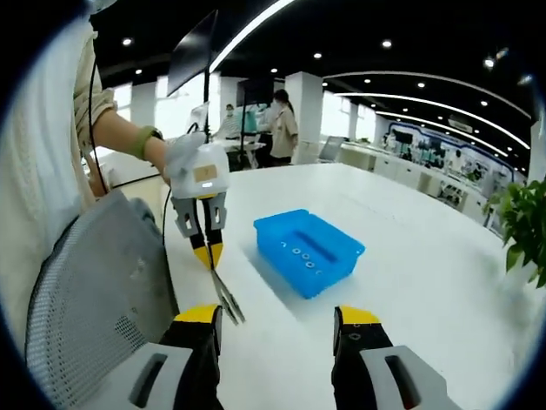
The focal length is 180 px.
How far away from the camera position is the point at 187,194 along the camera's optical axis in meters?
0.19

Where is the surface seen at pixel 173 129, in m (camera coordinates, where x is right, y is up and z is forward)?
(-2.241, 1.746, 3.466)

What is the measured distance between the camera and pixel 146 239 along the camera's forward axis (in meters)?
0.28

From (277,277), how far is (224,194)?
0.506ft

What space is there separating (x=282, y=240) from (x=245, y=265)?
9.6 centimetres

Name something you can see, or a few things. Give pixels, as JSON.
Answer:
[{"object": "container", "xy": [338, 257]}]

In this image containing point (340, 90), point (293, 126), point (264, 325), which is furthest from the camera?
point (340, 90)

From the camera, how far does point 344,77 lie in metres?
3.52

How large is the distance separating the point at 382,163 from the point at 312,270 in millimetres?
2721

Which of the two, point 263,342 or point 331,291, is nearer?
point 263,342

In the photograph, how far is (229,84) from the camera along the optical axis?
3693mm

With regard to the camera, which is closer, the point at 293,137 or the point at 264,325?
the point at 264,325

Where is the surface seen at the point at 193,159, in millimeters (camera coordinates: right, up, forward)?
(-87, 51, 185)

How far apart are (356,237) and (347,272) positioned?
14.7 cm

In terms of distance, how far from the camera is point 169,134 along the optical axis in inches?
136.07

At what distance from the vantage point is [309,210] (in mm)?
506

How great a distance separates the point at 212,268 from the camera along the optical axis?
280mm

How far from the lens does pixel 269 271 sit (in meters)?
0.29
